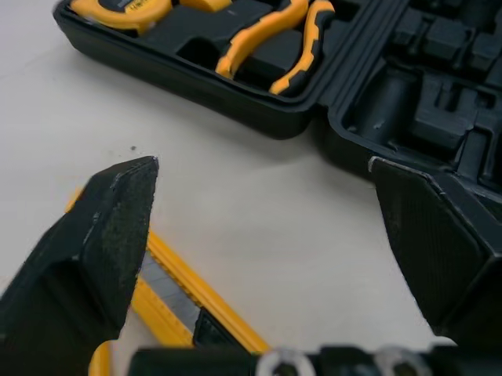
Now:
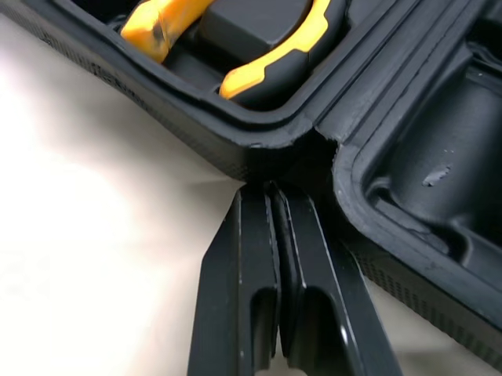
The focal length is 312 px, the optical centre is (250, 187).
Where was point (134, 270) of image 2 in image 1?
[272, 192]
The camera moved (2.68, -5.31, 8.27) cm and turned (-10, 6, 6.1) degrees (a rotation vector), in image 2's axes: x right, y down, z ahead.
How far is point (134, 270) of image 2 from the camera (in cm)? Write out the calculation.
Same point in image 1: (272, 192)
Lens distortion: small
Corrected for the turn = (272, 192) rotated by (10, -6, -6.1) degrees = (237, 137)
Parallax in y = 137 - 270 = -133 px
Pixels from centre = 137 - 187 = -50 px
Depth = (focal length * move down - pixels from centre * move ahead) / parallax = (312 * (-5.31) - (-50) * 8.27) / (-133) = (-1656.72 - (-413.5)) / (-133) = -1243.22 / (-133) = 9.3 cm
